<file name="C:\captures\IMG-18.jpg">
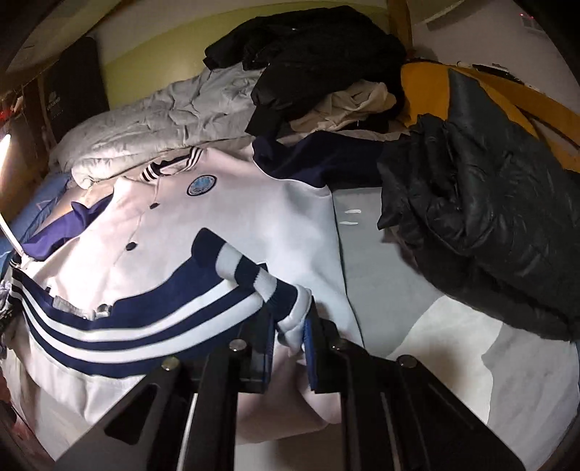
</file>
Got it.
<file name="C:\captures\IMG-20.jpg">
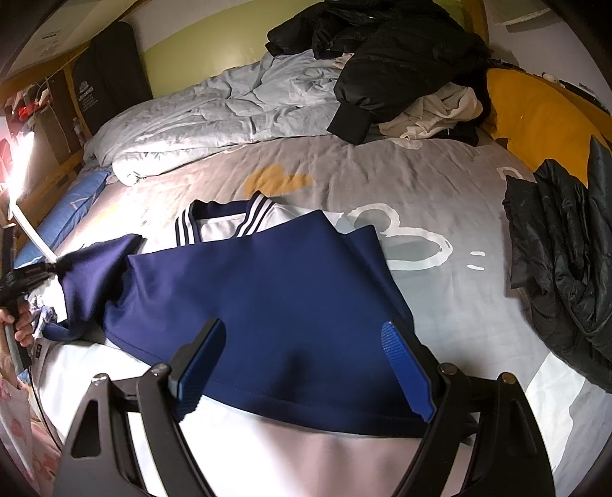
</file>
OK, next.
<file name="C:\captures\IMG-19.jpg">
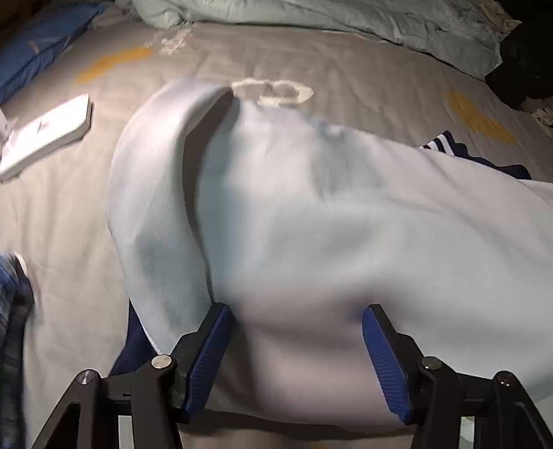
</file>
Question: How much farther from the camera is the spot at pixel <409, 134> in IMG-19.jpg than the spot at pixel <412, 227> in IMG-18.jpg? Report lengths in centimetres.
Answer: 11.8 cm.

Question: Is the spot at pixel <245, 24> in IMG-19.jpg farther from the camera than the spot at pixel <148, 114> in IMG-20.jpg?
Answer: No.

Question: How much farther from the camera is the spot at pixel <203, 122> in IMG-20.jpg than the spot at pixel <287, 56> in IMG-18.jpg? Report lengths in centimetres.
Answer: 20.6 cm.

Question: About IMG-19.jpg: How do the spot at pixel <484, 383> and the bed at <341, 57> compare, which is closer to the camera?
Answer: The spot at pixel <484, 383>.

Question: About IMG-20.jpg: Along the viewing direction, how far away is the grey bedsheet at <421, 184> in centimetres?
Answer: 32.5 cm.

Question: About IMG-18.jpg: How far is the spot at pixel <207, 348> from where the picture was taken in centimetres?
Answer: 14.1 cm.

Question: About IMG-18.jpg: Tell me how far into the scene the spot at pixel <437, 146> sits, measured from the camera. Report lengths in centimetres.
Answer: 14.0 cm.

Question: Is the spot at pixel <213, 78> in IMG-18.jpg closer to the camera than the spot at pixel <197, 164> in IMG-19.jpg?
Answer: No.

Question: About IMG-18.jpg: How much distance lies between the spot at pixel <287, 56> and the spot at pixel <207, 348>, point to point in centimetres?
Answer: 65.1 cm.

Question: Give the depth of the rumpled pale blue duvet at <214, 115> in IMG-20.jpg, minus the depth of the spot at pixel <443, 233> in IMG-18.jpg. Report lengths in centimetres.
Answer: 55.7 cm.

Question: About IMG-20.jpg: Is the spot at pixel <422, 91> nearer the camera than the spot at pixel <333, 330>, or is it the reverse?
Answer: The spot at pixel <333, 330>.

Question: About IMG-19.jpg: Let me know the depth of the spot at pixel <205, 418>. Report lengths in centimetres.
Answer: 11.1 cm.

